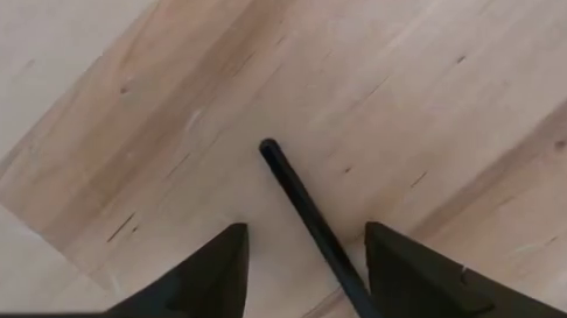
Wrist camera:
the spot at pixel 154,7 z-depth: 0.091 m
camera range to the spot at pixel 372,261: 0.098 m
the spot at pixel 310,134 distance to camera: 0.101 m
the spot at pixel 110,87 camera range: 0.094 m
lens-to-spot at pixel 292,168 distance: 0.102 m
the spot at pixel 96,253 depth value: 0.103 m
